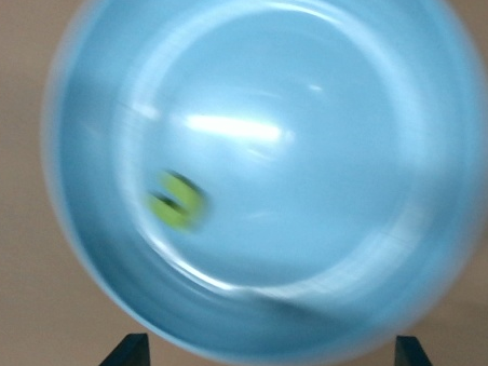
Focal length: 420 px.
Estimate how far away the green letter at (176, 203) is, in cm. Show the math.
Physical size: about 2.5 cm
Edge pixels: (165, 223), (190, 181)
Size in the image = sqrt((190 - 165)^2 + (223 - 181)^2) = 49 px
Depth = focal length * physical size / size in the image = 420 * 2.5 / 49 = 21.4 cm
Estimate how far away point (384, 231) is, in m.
0.203
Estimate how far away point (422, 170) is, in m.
0.195
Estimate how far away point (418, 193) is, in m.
0.196
